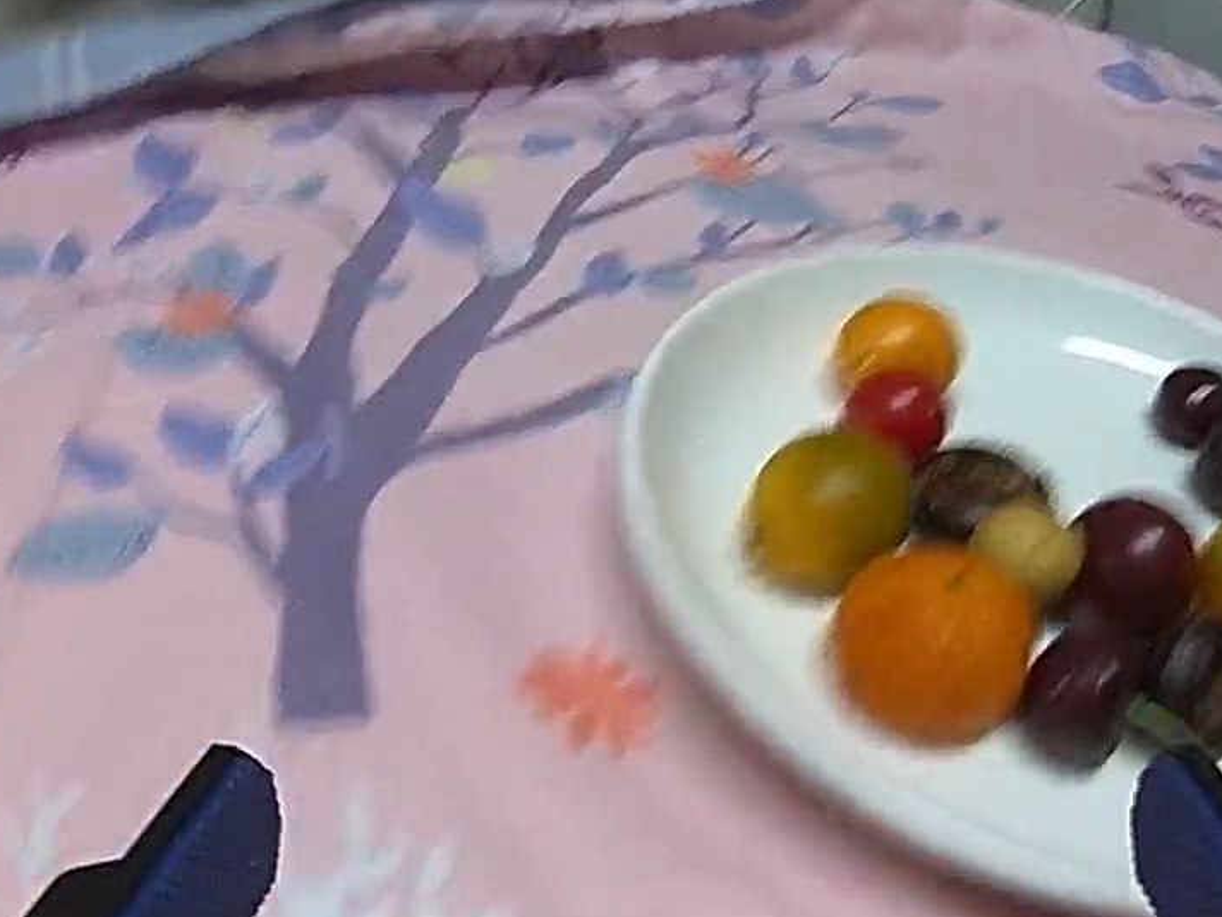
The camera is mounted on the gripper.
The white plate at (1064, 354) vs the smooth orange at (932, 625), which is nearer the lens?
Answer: The smooth orange.
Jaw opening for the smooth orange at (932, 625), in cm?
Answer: ~4.3 centimeters.
